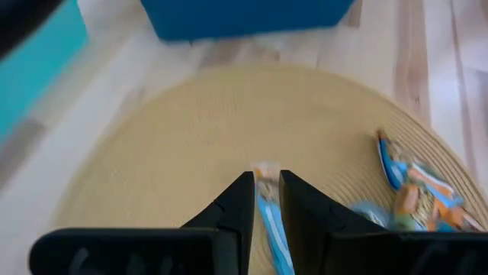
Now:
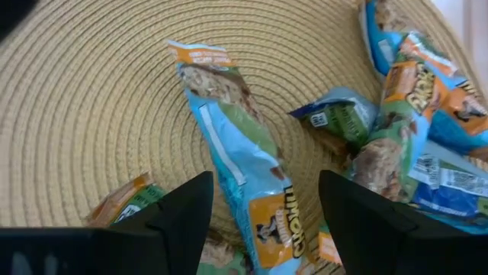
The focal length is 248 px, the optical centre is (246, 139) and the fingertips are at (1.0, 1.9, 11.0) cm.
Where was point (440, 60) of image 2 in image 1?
[440, 183]
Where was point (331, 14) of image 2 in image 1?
[358, 143]
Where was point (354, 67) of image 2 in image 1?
[375, 183]
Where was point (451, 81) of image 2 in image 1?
[449, 201]
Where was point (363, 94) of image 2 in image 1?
[382, 204]
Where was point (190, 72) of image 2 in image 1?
[261, 184]
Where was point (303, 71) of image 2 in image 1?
[337, 183]
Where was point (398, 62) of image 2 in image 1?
[406, 184]
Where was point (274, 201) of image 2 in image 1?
out of view
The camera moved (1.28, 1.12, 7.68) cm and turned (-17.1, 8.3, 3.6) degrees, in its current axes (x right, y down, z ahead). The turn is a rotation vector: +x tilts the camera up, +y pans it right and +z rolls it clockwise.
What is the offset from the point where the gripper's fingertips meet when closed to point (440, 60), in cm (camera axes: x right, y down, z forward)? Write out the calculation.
Same point in image 1: (440, 183)
Lens distortion: small
Without the rotation = (440, 183) rotated by (17.1, -8.3, -3.6) degrees = (387, 98)
Parallax in x = 387 − 440 = -53 px
Pixels from centre = 387 − 246 = 141 px
Depth = (focal length × move right − pixels from centre × move ahead) / parallax = (248 × 1.28 − 141 × 7.68) / (-53) = (317.44 − 1082.88) / (-53) = -765.44 / (-53) = 14.4 cm
Right of the camera ≈ 11.5 cm
Down from the camera ≈ -4.7 cm
From the fingertips = (right, down, depth) − fingertips = (11.5, -4.7, 14.4) − (1.0, 1.9, 11.0) = (10.5, -6.6, 3.4) cm
If I closed now, would that point be between the fingertips? no
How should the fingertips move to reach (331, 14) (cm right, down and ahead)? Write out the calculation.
Same point in image 1: (358, 143)
Lens distortion: small
Without the rotation = (358, 143) rotated by (17.1, -8.3, -3.6) degrees = (318, 63)
Parallax in y = 63 − 14 = 49 px
Pixels from centre = 63 − 139 = -76 px
Depth = (focal length × move down − pixels from centre × move ahead) / parallax = (248 × 1.12 − (-76) × 7.68) / 49 = (277.76 − (-583.68)) / 49 = 861.44 / 49 = 17.6 cm
Right of the camera = (x − centre x) × depth / focal length = (331 − 246) × 17.6 / 248 = 6.0 cm
Down from the camera = (y − centre y) × depth / focal length = (14 − 139) × 17.6 / 248 = -8.9 cm
From the fingertips = (right, down, depth) − fingertips = (6.0, -8.9, 17.6) − (1.0, 1.9, 11.0) = (5.0, -10.8, 6.6) cm
If I closed now, would that point be between the fingertips? no
